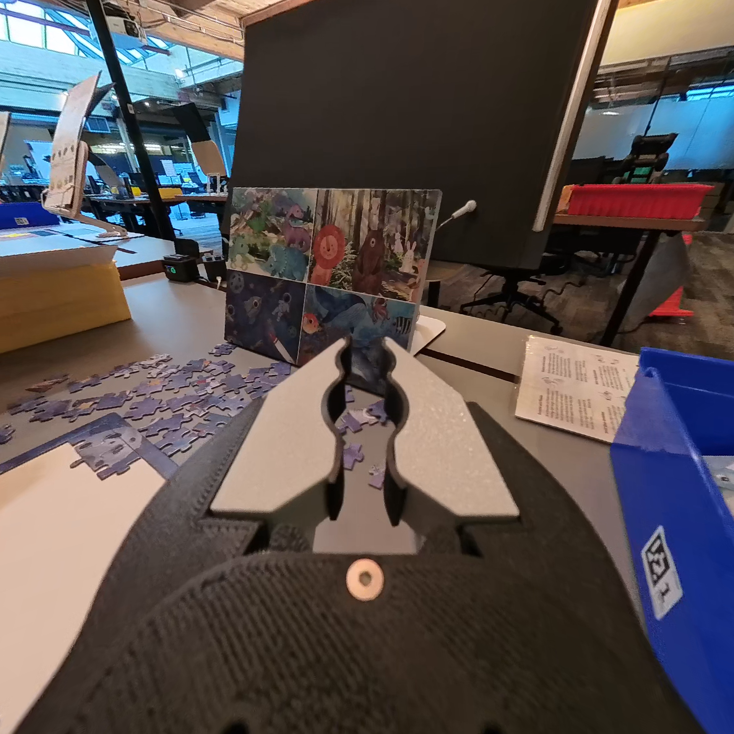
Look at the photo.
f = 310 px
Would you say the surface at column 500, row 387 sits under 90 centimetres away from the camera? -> Yes
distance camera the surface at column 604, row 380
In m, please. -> 0.386 metres
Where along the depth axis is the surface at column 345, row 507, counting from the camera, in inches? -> 9.5 inches
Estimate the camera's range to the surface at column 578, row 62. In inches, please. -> 10.4 inches
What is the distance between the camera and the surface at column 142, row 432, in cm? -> 31.7 centimetres
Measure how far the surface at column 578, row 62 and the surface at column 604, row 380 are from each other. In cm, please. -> 32.5 centimetres
